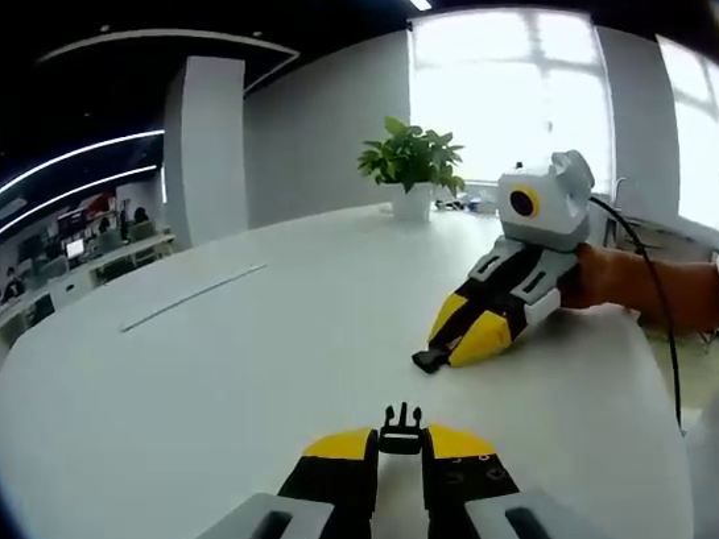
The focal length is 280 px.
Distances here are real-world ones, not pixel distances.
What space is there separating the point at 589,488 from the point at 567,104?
2.541 m

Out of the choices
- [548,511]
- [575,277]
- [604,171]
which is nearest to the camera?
[548,511]

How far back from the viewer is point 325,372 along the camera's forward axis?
196mm

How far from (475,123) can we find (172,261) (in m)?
2.334

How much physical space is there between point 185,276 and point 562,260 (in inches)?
24.89

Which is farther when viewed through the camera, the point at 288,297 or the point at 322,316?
the point at 288,297

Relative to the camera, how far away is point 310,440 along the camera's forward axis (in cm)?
13.5

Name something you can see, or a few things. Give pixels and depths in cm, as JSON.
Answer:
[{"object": "buckle", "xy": [401, 430], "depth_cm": 11.6}, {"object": "potted plant", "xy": [409, 166], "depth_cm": 84.0}, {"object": "white table", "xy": [220, 390], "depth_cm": 17.9}]

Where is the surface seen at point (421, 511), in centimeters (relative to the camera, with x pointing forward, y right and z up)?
(8.6, 2.4, -10.6)

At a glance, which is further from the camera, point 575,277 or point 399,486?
point 575,277

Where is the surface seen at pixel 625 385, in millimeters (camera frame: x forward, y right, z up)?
(122, 196, -80)

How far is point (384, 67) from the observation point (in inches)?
84.97

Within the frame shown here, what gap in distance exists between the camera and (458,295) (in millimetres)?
219

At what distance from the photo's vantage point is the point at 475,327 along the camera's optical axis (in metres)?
0.183

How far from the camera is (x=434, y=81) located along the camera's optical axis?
6.751 ft

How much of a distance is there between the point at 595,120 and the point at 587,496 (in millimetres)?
2538

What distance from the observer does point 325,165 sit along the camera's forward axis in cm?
282.3

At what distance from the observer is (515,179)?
19.3cm
